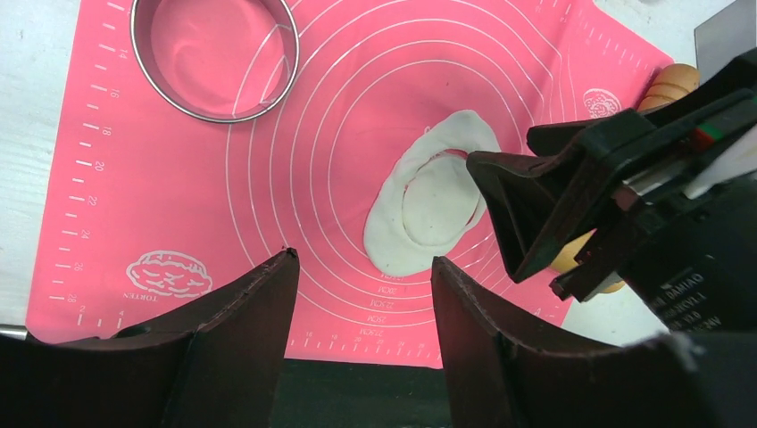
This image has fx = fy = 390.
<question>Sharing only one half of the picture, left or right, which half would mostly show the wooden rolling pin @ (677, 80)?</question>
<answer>right</answer>
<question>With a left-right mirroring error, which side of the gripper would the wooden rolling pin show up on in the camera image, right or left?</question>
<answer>left</answer>
